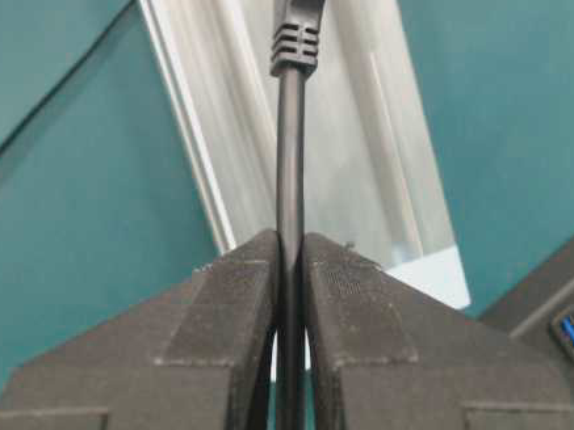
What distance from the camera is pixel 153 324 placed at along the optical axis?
0.318 ft

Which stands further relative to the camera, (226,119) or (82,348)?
(226,119)

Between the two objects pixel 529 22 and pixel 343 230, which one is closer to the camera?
pixel 343 230

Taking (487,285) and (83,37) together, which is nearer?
(83,37)

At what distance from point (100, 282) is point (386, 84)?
0.309 ft

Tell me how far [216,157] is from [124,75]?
4.1 centimetres

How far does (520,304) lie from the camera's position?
26.0 cm

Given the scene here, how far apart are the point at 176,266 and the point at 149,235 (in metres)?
0.012

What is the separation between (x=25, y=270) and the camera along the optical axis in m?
0.229

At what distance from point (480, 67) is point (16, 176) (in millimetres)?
138

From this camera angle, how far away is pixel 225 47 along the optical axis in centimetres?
20.9

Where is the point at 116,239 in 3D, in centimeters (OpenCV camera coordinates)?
(-4.7, 0.7, 23.4)

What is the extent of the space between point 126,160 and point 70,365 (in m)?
0.156

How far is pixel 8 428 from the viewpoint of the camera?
2.80 inches

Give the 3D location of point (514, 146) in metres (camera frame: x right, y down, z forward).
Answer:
(0.071, -0.021, 0.265)

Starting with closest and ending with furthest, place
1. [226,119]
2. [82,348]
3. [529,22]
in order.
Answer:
[82,348] → [226,119] → [529,22]

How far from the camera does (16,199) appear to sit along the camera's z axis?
227 mm

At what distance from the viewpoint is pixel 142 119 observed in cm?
23.2

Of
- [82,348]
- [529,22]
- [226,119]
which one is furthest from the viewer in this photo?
[529,22]

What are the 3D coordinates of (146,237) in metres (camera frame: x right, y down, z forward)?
(-0.039, 0.006, 0.237)

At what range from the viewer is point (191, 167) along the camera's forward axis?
0.770 feet

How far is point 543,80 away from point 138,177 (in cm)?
12.8

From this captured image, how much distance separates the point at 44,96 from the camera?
0.224 metres
